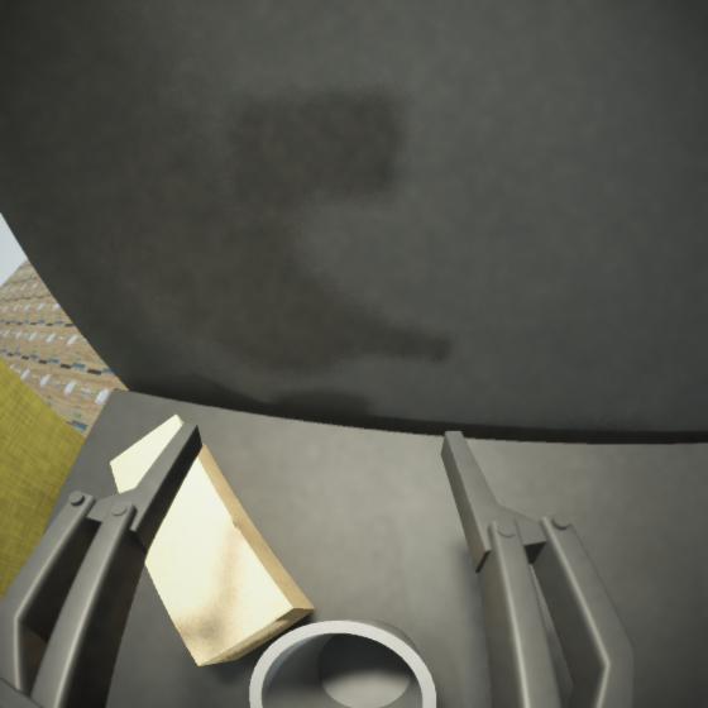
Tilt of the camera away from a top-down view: 42 degrees
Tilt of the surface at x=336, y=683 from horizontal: 0 degrees
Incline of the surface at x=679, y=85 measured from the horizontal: 90 degrees
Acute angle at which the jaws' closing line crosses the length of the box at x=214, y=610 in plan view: 50 degrees
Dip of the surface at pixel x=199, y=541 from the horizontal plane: 0 degrees
